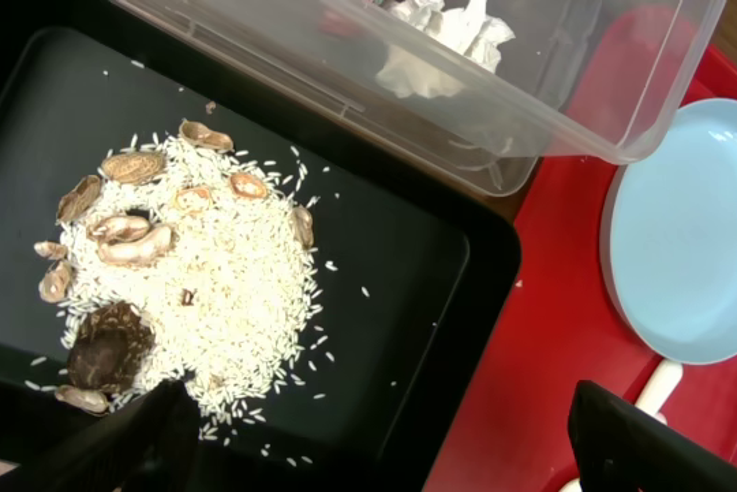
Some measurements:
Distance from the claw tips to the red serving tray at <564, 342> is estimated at 0.240 m.
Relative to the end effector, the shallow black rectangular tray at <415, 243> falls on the right.
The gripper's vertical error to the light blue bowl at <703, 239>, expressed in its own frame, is 0.066 m down.
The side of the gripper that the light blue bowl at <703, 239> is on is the right.
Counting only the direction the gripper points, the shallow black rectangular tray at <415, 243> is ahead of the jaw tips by 0.165 m.
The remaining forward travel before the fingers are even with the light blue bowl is 0.225 m.
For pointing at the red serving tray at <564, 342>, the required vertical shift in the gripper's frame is down.
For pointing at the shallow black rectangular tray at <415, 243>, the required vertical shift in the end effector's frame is down.
